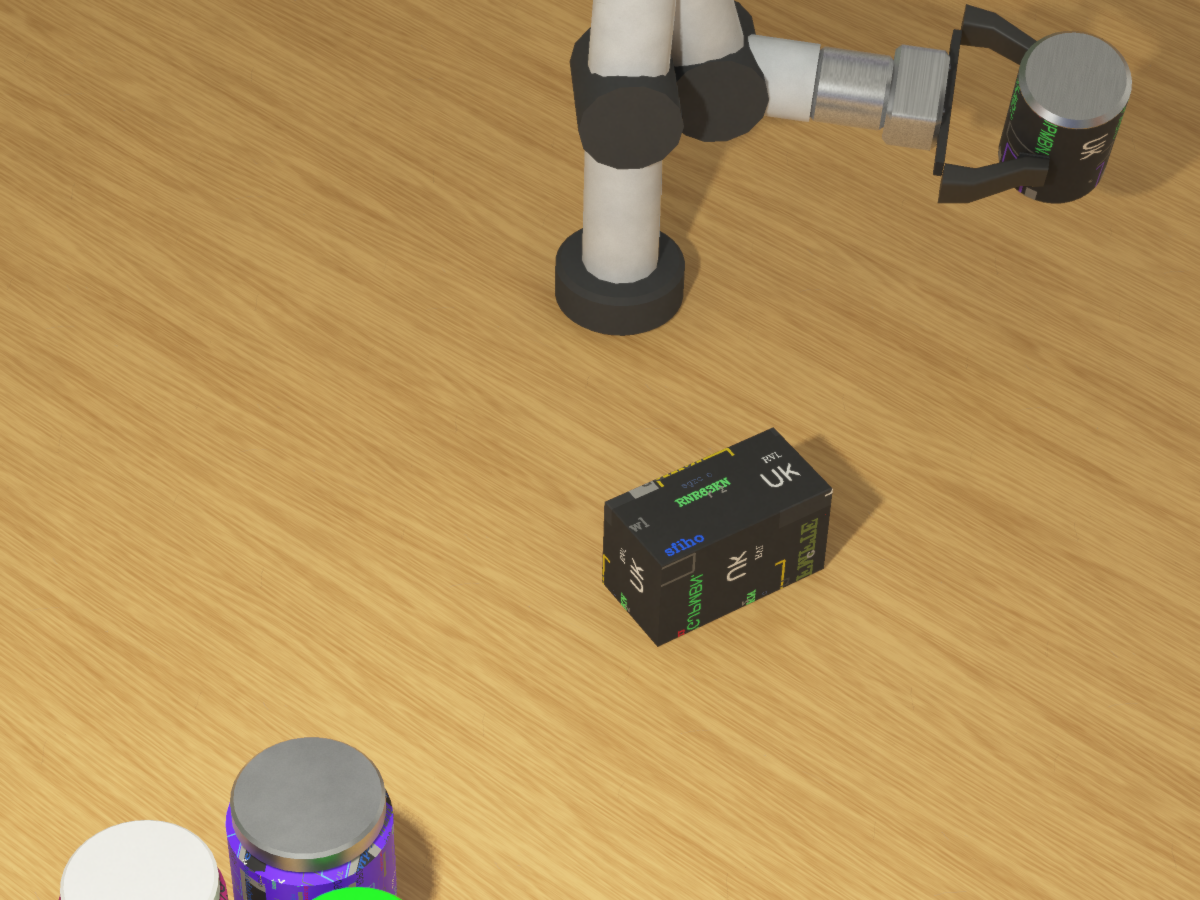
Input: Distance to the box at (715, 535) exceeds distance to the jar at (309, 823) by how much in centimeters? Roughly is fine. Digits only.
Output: 24
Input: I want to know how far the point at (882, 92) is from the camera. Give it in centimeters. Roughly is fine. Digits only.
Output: 188
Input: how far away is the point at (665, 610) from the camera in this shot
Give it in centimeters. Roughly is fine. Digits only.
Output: 173
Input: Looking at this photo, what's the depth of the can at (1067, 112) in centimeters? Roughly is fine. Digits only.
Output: 184
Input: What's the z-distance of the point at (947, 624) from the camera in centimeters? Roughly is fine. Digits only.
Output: 177
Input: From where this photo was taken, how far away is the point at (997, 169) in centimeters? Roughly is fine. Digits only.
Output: 187
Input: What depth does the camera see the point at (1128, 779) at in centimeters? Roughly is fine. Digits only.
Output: 168
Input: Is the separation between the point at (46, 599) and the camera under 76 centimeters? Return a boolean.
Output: false
